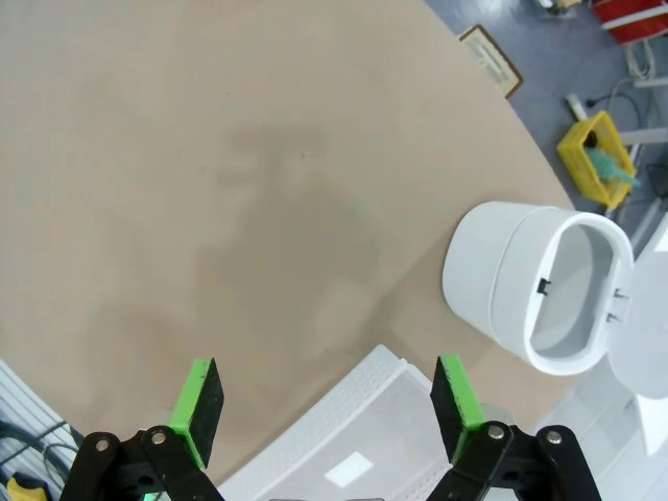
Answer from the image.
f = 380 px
Is the spot at (335, 133) at less than 10 cm from the camera? (Y/N)
Answer: N
the depth at the white bin at (501, 283)? Tell me briefly.
Answer: Looks like 27.1 cm.
Camera-to-spot at (373, 473) range? Tell me briefly.
Answer: Around 40.8 cm.
depth of the spot at (100, 95)
Tell me briefly.
Answer: That's 27.6 cm.
Say the depth of the spot at (310, 364). Tell me briefly.
Answer: The camera is 36.5 cm from the spot at (310, 364).
